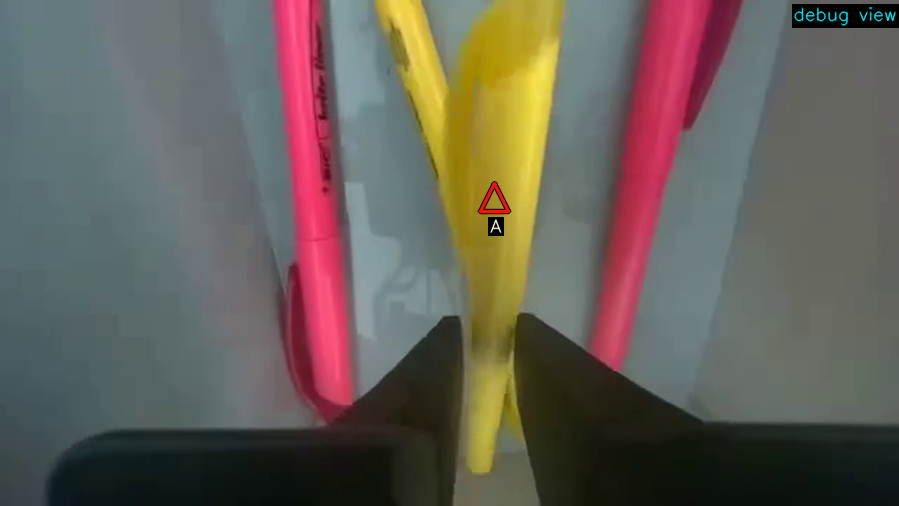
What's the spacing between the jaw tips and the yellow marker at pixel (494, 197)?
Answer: 3.5 cm.
